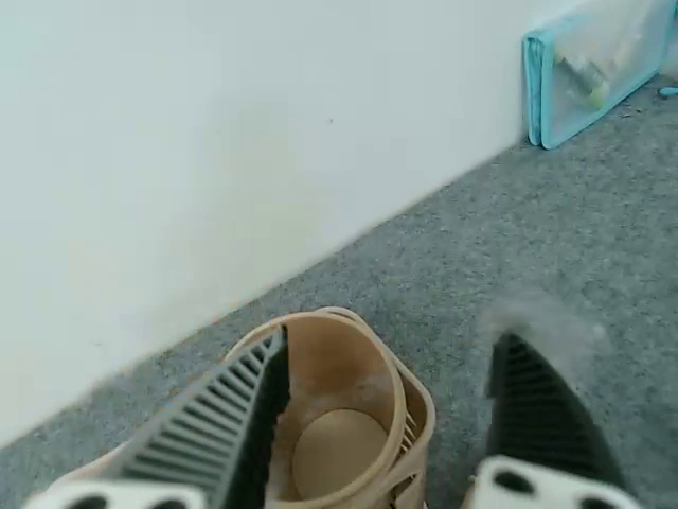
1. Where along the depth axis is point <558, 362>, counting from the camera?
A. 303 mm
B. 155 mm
A.
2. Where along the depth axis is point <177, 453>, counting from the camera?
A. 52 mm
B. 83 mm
B.
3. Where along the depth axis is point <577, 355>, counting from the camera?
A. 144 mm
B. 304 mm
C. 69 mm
B.
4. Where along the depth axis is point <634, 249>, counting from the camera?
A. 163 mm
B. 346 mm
B.
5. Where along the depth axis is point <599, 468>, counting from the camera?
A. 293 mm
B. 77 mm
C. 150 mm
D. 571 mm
B.
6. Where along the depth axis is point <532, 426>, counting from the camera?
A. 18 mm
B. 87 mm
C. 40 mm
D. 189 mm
B.
